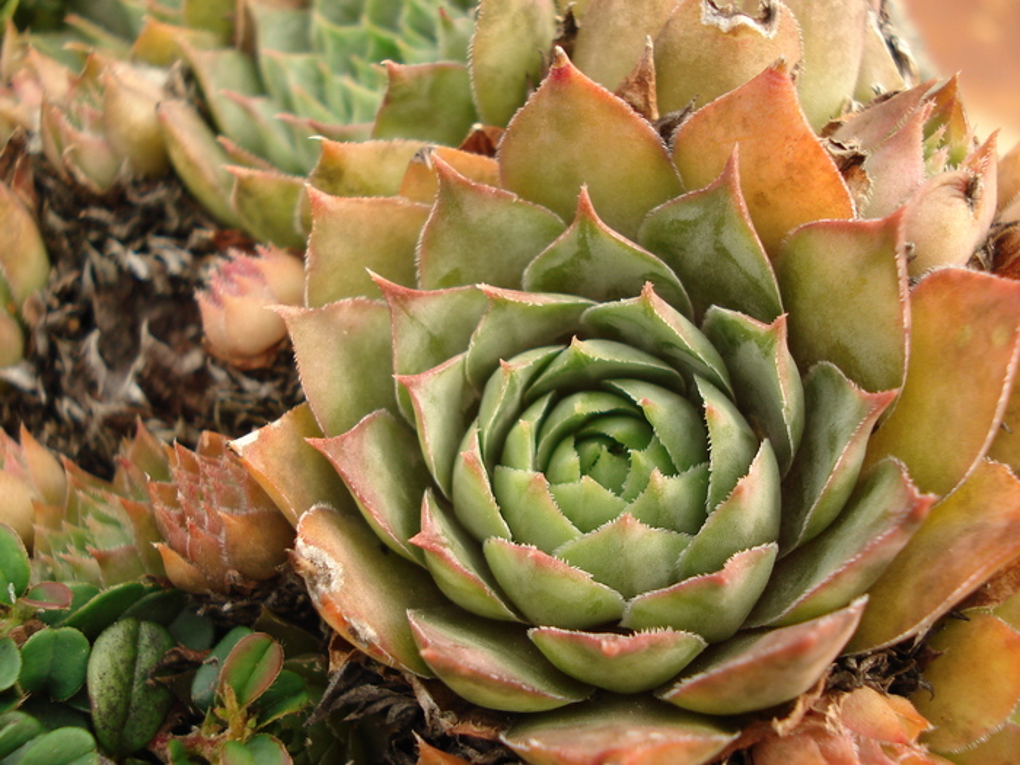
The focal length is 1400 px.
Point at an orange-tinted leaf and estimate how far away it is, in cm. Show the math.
Position in the image: (764, 156)
Endpoints: (705, 107), (848, 217)
Span in the image = √((848 − 705)² + (217 − 107)²) = 180 px
True span ≈ 1.9 cm
Distance = focal length × true span / span in the image = 1400 × 1.9 / 180 = 14.8 cm
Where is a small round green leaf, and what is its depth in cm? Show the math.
Position in the image: (127, 685)
Endpoints: (121, 755), (133, 620)
Span in the image = √((133 − 121)² + (755 − 620)²) = 136 px
True span ≈ 1.5 cm
Distance = focal length × true span / span in the image = 1400 × 1.5 / 136 = 15.4 cm
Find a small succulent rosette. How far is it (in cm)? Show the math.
Position in the image: (216, 522)
Endpoints: (179, 445), (248, 589)
Span in the image = √((248 − 179)² + (589 − 445)²) = 160 px
True span ≈ 1.8 cm
Distance = focal length × true span / span in the image = 1400 × 1.8 / 160 = 15.8 cm
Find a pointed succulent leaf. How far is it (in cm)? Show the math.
Position in the image: (764, 665)
Endpoints: (663, 700), (858, 621)
Span in the image = √((858 − 663)² + (700 − 621)²) = 210 px
True span ≈ 1.9 cm
Distance = focal length × true span / span in the image = 1400 × 1.9 / 210 = 12.7 cm
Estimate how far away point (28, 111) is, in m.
0.209
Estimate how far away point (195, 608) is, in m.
0.166
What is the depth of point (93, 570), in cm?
16.9
